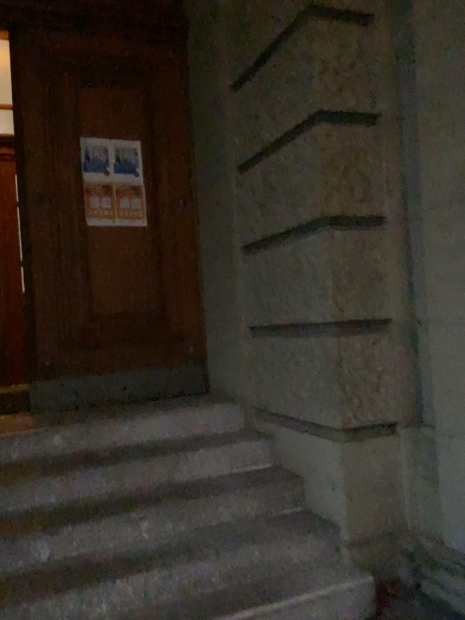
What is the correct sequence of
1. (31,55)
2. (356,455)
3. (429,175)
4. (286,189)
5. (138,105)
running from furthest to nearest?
(138,105)
(31,55)
(286,189)
(356,455)
(429,175)

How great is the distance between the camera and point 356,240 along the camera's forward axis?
9.57 feet

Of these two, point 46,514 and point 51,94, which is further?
point 51,94

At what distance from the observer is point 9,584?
7.81 feet

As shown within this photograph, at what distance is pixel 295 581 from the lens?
8.58 feet

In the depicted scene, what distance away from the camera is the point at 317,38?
9.69 ft

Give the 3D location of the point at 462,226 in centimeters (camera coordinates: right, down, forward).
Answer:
(97, -35, 249)

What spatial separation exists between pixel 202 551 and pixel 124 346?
5.80ft

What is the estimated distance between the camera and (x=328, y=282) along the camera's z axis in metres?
2.85

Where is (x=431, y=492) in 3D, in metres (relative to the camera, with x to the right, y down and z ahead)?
(0.95, 0.87, 2.84)

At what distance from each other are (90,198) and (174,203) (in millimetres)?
597

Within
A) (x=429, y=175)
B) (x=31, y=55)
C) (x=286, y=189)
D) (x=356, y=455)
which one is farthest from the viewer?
(x=31, y=55)

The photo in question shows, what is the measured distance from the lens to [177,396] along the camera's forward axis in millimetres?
4173

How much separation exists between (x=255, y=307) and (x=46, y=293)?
1425 mm

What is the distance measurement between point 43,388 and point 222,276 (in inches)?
54.5

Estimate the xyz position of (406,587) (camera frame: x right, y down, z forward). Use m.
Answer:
(0.80, 1.27, 2.72)

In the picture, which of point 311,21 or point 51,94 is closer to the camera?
point 311,21

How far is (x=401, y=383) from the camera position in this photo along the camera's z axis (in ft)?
9.69

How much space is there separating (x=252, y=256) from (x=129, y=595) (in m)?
1.94

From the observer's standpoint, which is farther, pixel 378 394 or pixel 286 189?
pixel 286 189

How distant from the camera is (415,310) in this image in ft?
9.76

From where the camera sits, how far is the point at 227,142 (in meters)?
3.82

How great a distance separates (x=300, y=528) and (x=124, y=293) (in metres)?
2.02
